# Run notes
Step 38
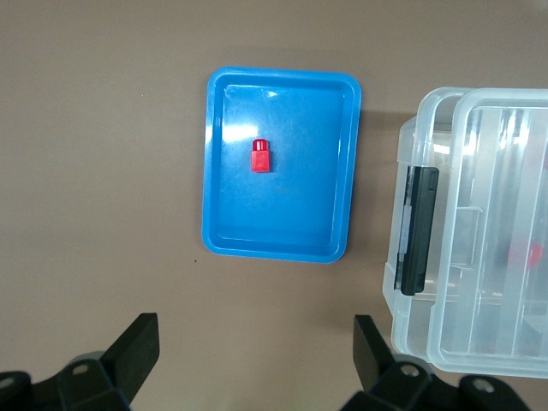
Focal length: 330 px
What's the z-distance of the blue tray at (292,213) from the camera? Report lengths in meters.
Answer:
0.625
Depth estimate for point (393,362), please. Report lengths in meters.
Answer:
0.113
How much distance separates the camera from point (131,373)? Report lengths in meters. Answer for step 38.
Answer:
0.123
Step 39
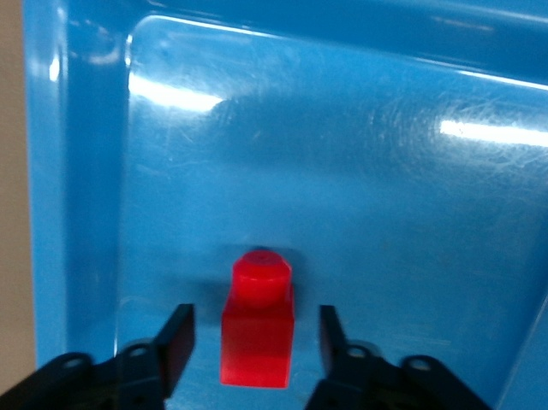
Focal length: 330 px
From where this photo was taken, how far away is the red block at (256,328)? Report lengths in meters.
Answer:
0.139
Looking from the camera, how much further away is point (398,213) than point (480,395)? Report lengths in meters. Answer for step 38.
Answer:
0.491
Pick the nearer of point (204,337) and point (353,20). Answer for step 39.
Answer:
point (353,20)
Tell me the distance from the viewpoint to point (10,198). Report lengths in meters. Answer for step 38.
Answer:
0.643
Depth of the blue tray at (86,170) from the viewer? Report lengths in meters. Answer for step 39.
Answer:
0.137
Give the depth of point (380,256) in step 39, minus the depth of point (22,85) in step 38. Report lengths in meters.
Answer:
-0.445
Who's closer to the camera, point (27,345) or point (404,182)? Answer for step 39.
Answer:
point (404,182)
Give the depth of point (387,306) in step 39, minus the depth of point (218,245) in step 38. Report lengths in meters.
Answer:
-0.447
